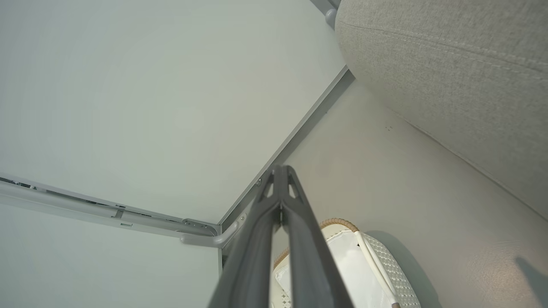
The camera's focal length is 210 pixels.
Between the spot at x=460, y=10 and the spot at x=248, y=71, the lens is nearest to the spot at x=460, y=10.
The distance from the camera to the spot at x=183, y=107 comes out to 25.8in.
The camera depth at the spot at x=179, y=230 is 34.5in.
